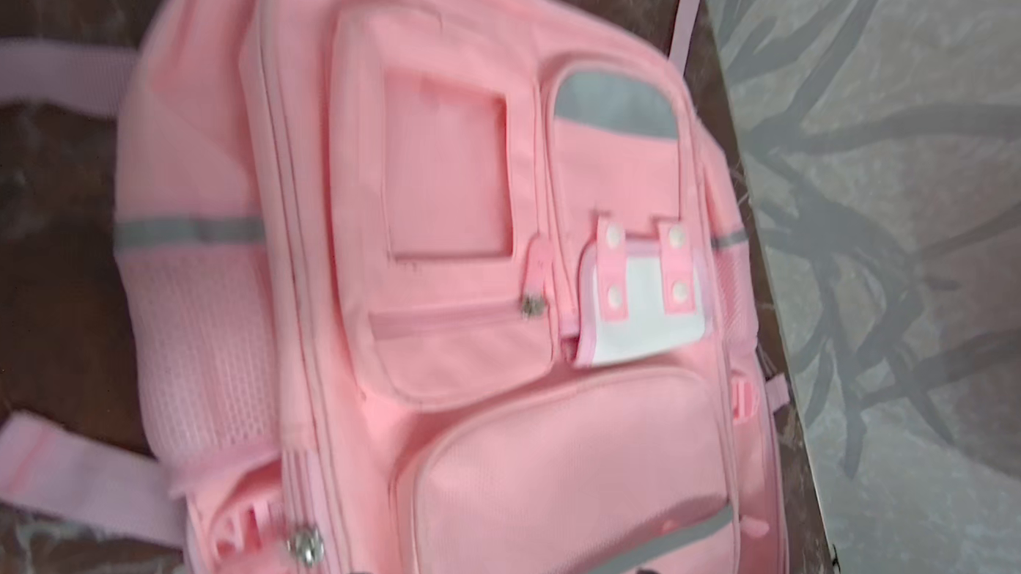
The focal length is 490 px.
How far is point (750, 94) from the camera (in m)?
0.554
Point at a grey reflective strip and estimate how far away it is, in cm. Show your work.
Position in the image: (601, 99)
Edges: (613, 130), (626, 76)
Apparent size = sqrt((626 - 613)^2 + (130 - 76)^2) = 56 px
True size ≈ 3.5 cm
Distance = focal length * true size / apparent size = 490 * 3.5 / 56 = 30.6 cm
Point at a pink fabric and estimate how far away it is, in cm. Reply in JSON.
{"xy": [48, 472], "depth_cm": 17.8}
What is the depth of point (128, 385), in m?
0.195
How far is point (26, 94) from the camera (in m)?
0.188
